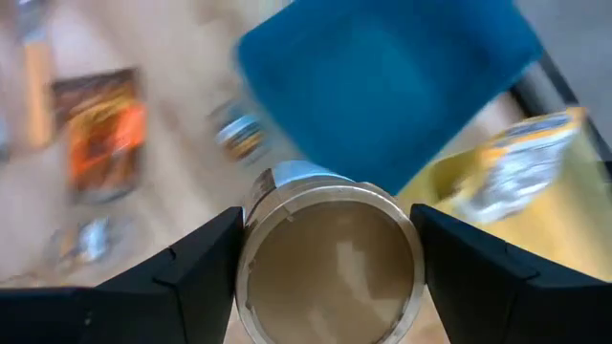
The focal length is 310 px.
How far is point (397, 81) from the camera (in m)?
0.348
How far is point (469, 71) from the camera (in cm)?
36.1
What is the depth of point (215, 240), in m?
0.079
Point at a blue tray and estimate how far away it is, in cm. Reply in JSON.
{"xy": [375, 73], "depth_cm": 34.6}
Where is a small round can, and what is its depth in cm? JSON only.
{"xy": [330, 282], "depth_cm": 9.1}
